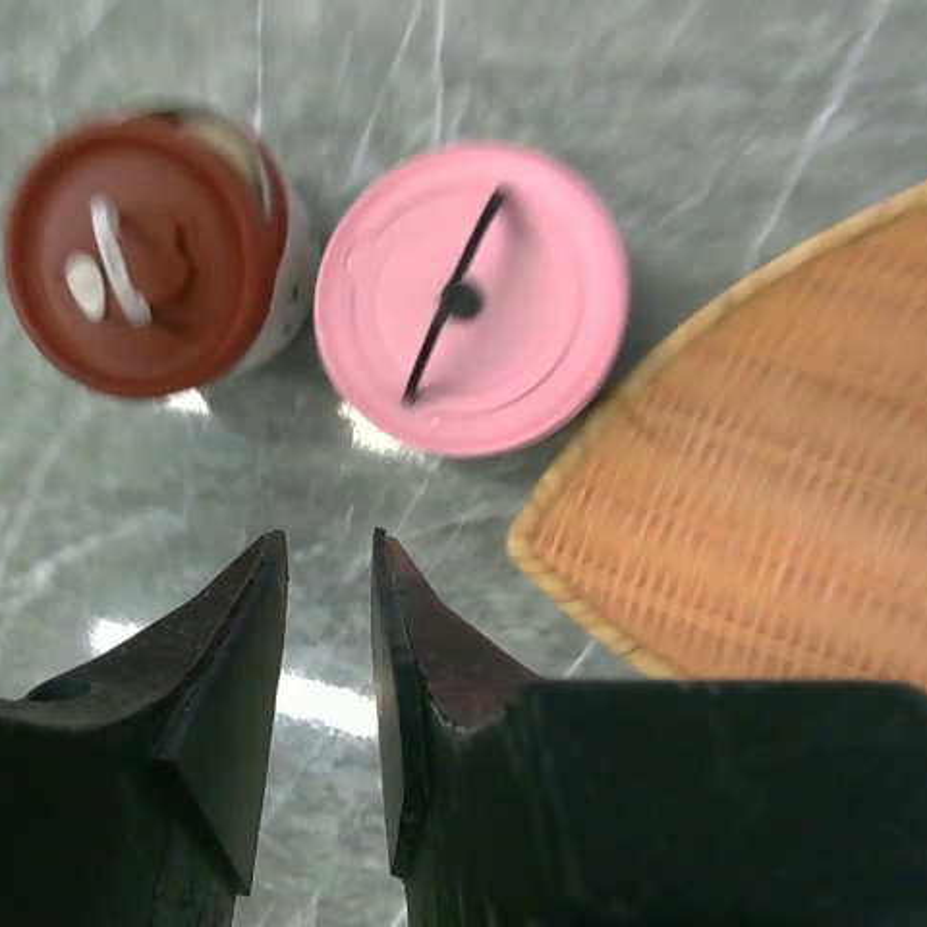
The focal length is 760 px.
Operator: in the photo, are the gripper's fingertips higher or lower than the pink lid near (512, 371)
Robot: lower
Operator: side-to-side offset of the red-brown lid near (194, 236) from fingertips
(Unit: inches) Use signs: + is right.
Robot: -2.3
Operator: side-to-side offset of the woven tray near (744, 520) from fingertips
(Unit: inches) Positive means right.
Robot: 6.9
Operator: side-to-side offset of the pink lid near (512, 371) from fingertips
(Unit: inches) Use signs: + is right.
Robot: 2.6
